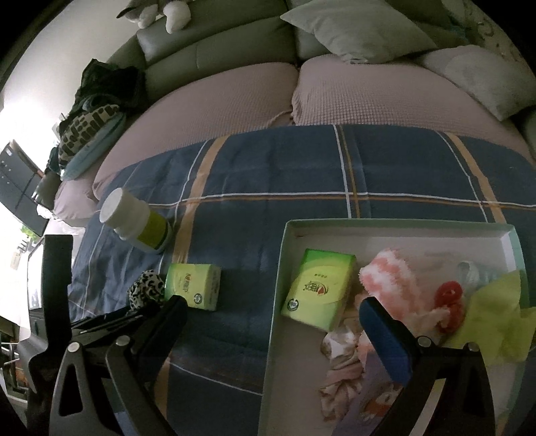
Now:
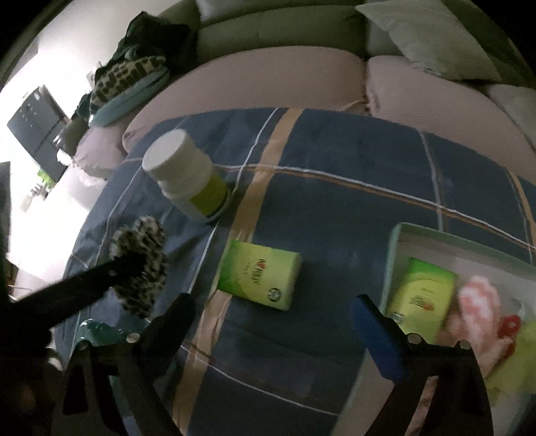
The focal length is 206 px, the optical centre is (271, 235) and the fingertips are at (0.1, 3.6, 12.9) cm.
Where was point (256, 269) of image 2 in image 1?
[185, 281]
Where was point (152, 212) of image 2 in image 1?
[120, 252]
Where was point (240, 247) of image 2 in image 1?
[175, 267]
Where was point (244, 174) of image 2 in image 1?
[180, 208]
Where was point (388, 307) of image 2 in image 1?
[286, 295]
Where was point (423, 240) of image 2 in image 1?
[322, 230]
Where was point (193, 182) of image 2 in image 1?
[136, 226]
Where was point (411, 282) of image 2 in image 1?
[305, 270]
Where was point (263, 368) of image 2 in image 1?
[205, 359]
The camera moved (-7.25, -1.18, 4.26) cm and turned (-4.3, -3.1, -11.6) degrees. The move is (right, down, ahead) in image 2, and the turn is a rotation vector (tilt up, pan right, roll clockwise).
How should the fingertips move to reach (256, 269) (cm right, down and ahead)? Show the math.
In image 1: (185, 281)
Lens distortion: too large to triangulate
Depth ≈ 16.1 cm
Right of the camera = (x - centre x) × depth / focal length = (256 - 271) × 16.1 / 206 = -1.2 cm
Down from the camera = (y - centre y) × depth / focal length = (269 - 235) × 16.1 / 206 = 2.7 cm
Offset = (right, down, depth) - fingertips = (-1.2, 2.7, 16.1) - (0.1, 3.6, 12.9) = (-1.3, -0.9, 3.2) cm
Between the fingers? no
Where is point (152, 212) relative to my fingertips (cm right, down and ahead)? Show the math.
In image 1: (120, 252)
Lens distortion: too large to triangulate
Depth ≈ 23.9 cm
Right of the camera ≈ -15.9 cm
Down from the camera ≈ -3.1 cm
Offset = (right, down, depth) - fingertips = (-15.9, -3.1, 23.9) - (0.1, 3.6, 12.9) = (-16.0, -6.7, 11.0) cm
Between the fingers? no
